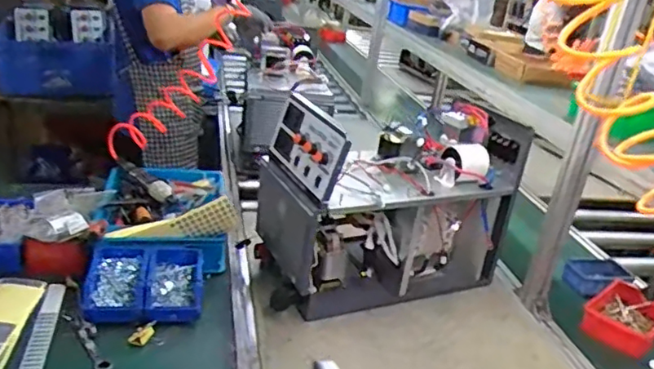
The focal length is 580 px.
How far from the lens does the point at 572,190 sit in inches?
45.27

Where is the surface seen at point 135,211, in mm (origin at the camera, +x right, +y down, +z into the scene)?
(-403, 56, 1214)

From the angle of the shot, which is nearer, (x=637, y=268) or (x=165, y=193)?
(x=165, y=193)

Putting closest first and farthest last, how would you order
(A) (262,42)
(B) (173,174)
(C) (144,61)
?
1. (B) (173,174)
2. (C) (144,61)
3. (A) (262,42)

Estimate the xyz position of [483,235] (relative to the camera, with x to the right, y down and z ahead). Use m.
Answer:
(0.336, 0.110, 1.240)

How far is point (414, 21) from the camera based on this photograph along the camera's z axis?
6.843 ft

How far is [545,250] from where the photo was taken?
3.909ft

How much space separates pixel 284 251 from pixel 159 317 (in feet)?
0.888

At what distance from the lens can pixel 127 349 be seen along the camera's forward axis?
3.126 ft

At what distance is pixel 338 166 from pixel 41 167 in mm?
1476

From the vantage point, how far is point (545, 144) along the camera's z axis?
3.911 feet

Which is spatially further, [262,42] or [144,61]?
[262,42]

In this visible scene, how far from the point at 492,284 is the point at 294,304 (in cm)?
48.0

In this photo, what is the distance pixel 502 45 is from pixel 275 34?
75.2 centimetres

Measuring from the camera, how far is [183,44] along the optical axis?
1.526m

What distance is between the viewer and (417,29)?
214.9 cm

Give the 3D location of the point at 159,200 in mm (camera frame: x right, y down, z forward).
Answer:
(-364, 35, 1252)

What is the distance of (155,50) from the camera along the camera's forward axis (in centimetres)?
148.5

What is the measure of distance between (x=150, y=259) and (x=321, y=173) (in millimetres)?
372

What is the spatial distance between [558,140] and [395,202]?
375 millimetres

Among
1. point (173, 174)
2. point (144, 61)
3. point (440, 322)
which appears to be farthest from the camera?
point (144, 61)

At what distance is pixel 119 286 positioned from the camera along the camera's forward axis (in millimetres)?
1056

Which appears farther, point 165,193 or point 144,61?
point 144,61
